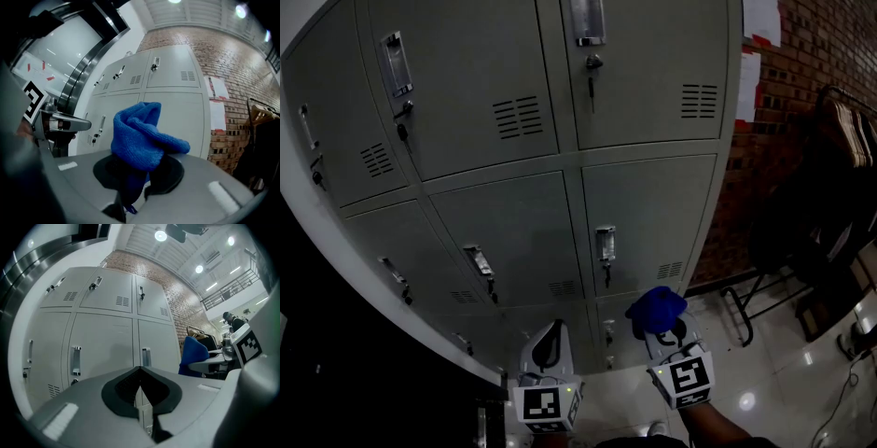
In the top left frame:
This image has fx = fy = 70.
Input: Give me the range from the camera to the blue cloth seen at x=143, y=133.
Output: 6.8cm.
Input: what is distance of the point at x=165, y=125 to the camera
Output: 24.0cm.
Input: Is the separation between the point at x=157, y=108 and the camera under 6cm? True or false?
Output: False.
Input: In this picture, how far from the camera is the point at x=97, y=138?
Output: 37.1cm.
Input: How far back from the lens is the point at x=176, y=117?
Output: 23.3cm.
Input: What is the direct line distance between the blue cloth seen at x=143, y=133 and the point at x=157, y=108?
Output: 4.4cm.
